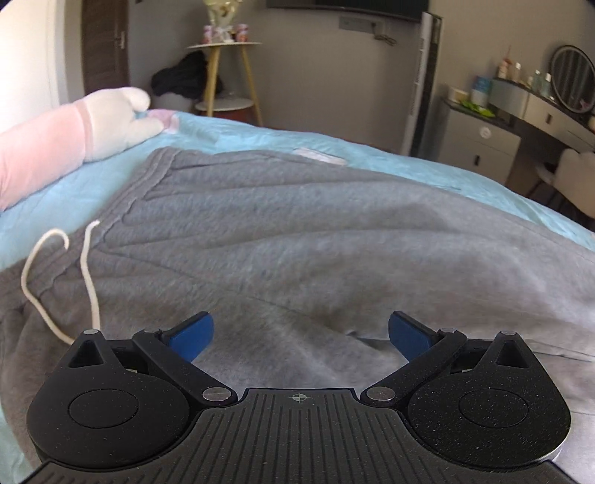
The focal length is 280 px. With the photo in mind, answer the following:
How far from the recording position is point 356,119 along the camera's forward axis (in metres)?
1.65

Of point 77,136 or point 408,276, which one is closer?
point 408,276

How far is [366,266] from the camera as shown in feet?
0.73

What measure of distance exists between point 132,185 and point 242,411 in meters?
0.34

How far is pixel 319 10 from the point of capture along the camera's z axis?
128.2 centimetres

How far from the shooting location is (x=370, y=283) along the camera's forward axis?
0.20 meters

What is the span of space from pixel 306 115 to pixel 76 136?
1.63 metres

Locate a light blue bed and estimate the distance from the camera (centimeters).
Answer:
[372,156], 43.0 centimeters

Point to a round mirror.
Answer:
(571, 79)

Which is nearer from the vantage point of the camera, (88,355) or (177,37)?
(88,355)

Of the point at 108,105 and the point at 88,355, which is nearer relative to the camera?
the point at 88,355

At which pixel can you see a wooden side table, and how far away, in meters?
[212, 76], 1.419 meters

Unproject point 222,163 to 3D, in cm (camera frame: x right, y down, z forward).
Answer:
(-10.1, -11.3, 34.9)

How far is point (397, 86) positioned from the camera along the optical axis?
1.43 metres

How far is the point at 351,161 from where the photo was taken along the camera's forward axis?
0.41m

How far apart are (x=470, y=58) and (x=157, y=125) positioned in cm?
163.8

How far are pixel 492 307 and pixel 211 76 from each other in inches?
70.63

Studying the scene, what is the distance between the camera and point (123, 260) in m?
0.21

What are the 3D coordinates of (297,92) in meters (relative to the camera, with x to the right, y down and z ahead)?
(-0.014, -1.045, 1.672)

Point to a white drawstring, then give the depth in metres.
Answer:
(86, 272), 0.186 metres

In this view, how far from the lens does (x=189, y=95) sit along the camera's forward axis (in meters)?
1.59
